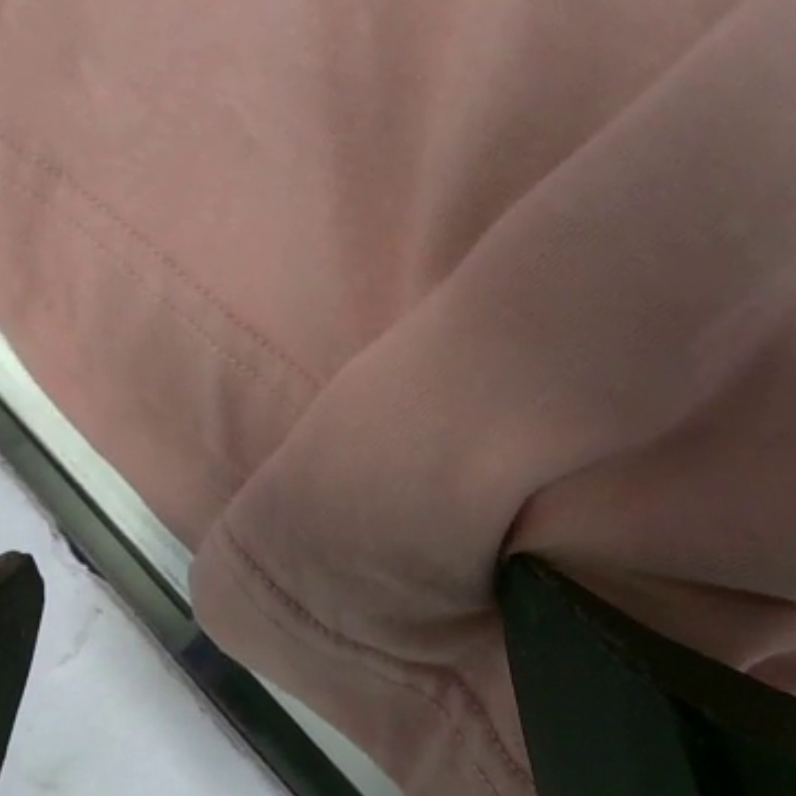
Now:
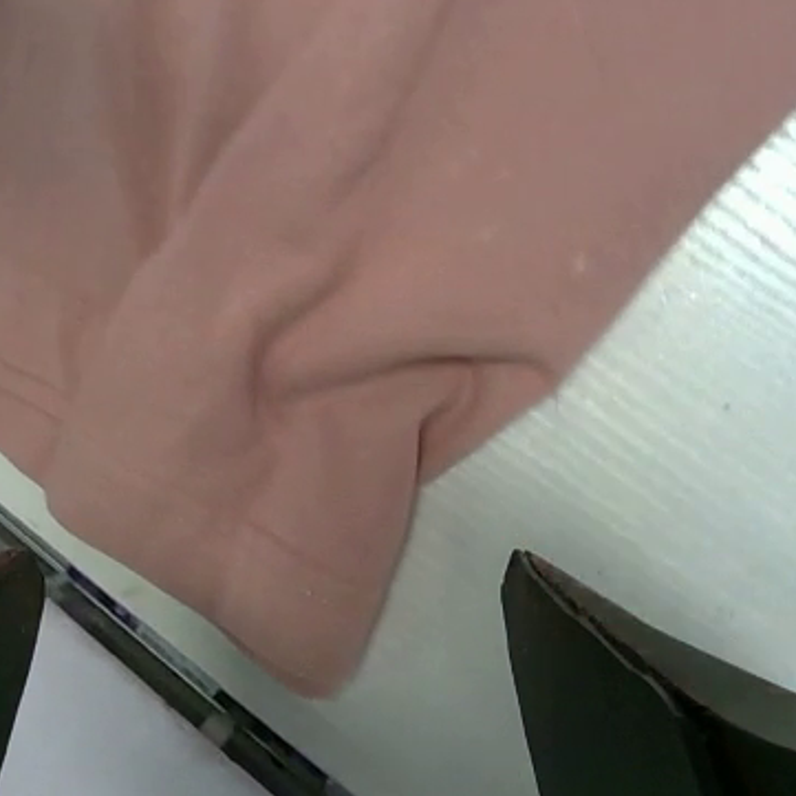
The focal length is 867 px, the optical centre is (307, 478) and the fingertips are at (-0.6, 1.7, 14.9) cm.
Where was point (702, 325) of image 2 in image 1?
out of view
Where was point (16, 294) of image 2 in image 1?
[162, 303]
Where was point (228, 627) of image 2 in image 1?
out of view
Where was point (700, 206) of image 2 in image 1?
out of view
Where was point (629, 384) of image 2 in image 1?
out of view
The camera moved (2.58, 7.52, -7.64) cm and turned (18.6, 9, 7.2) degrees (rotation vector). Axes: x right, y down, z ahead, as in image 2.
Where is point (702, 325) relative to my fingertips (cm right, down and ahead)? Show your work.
Match in image 1: out of view, so can't triangulate
Depth by eye ≈ 18.1 cm
Right of the camera = (x - centre x) · depth / focal length = (702 - 307) · 18.1 / 867 = 8.2 cm
Down from the camera = (y - centre y) · depth / focal length = (325 - 478) · 18.1 / 867 = -3.2 cm
Offset = (right, down, depth) - fingertips = (8.2, -3.2, 18.1) - (-0.6, 1.7, 14.9) = (8.8, -4.9, 3.2) cm
Would the fingertips close on that exact spot? no
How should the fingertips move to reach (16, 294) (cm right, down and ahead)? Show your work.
Match in image 1: (162, 303)
Lens distortion: small
Without the rotation = (162, 303) rotated by (-18.6, -9, -7.2) degrees = (14, 615)
Shift in y = 615 - 294 = 321 px
Pixels from centre = 615 - 478 = 137 px
Depth = (focal length · move down - pixels from centre · move ahead) / shift = (867 · 7.52 - 137 · (-7.64)) / 321 = (6519.84 - (-1046.68)) / 321 = 7566.52 / 321 = 23.6 cm
Right of the camera = (x - centre x) · depth / focal length = (16 - 307) · 23.6 / 867 = -7.9 cm
Down from the camera = (y - centre y) · depth / focal length = (294 - 478) · 23.6 / 867 = -5.0 cm
Offset = (right, down, depth) - fingertips = (-7.9, -5.0, 23.6) - (-0.6, 1.7, 14.9) = (-7.3, -6.7, 8.7) cm
Would the fingertips close on that exact spot? no
